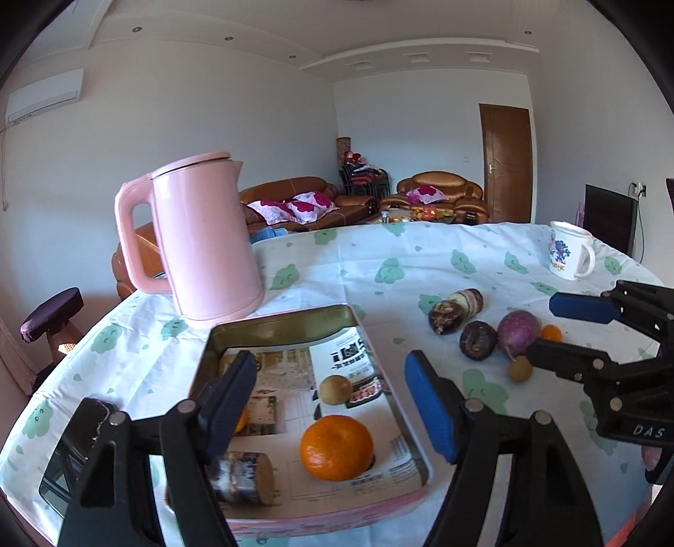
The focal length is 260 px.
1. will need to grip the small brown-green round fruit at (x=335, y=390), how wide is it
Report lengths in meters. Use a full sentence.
The span of the small brown-green round fruit at (x=335, y=390) from edge to edge is 0.03 meters.
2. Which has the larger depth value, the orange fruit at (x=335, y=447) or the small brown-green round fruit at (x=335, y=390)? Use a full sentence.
Depth comparison of the orange fruit at (x=335, y=447) and the small brown-green round fruit at (x=335, y=390): the farther is the small brown-green round fruit.
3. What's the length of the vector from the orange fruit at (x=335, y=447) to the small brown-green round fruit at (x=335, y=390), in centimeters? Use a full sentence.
As the crow flies, the orange fruit at (x=335, y=447) to the small brown-green round fruit at (x=335, y=390) is 6 centimeters.
